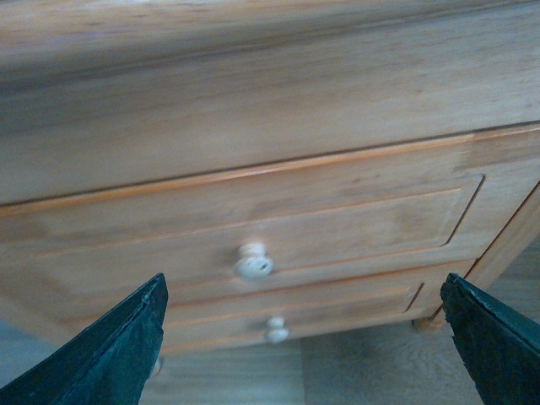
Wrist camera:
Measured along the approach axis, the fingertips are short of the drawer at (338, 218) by 0.103 metres.
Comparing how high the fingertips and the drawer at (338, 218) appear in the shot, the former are lower.
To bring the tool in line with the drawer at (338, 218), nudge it right.
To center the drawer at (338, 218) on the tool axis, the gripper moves 0.034 metres to the right and 0.042 metres down.
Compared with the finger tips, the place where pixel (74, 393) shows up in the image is lower.
